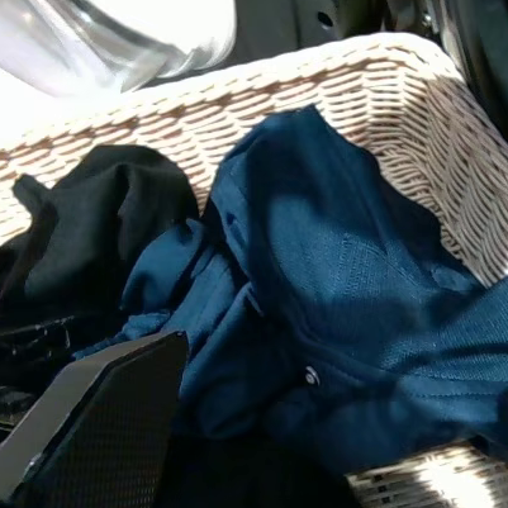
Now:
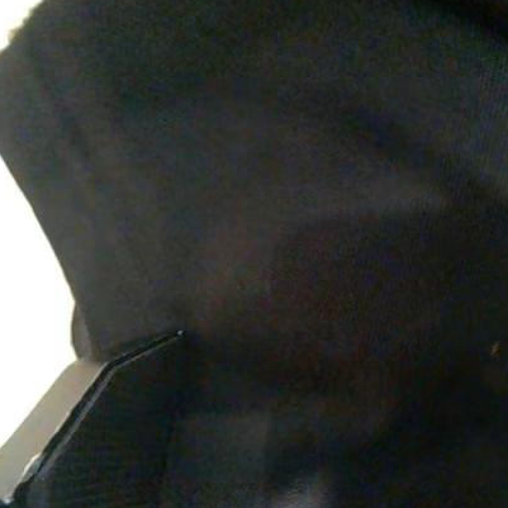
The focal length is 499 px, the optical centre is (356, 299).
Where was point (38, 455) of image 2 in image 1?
on the gripper
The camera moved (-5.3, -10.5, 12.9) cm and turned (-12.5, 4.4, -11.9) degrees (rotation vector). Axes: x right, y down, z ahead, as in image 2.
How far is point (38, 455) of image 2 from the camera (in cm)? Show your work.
In image 1: it moves with the camera, so can't triangulate
Depth ≈ 4.7 cm
